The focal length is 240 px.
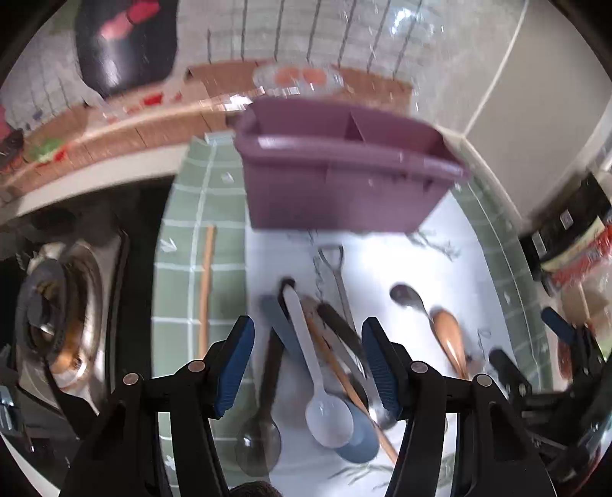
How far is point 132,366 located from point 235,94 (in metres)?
0.33

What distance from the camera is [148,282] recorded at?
17.6 cm

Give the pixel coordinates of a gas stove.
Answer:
(57,306)

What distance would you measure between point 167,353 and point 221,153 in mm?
245

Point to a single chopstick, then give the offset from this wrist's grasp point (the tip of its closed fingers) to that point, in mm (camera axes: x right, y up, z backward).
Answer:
(207, 291), offset (-84, 7, -54)

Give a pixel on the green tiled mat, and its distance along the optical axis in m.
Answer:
[214, 214], 0.222 m

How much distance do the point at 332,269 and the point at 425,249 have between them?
11.5cm

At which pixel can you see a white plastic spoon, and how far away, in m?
(318, 382), 0.162 m

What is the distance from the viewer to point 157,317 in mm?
158

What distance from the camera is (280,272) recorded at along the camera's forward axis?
20.5cm

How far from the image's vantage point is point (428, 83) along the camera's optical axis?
24.2 centimetres

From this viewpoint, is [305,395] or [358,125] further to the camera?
[358,125]

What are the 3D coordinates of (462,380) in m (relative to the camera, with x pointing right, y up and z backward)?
(0.058, -0.046, -0.066)

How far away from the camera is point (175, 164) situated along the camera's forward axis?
0.835 feet

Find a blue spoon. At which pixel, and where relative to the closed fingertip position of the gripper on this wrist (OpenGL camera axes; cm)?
(358,440), offset (3.9, -10.2, -0.5)

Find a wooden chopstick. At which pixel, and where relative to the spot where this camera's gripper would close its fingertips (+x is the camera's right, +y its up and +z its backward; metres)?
(344, 379), offset (0.030, -0.060, -0.036)

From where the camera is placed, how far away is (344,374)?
0.17 metres

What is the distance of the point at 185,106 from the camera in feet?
0.78

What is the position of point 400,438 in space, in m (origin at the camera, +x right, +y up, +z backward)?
(0.079, -0.153, -0.145)

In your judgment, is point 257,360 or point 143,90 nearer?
point 257,360

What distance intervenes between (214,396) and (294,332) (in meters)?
0.12

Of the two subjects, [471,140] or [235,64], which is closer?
[235,64]

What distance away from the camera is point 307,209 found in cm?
20.2
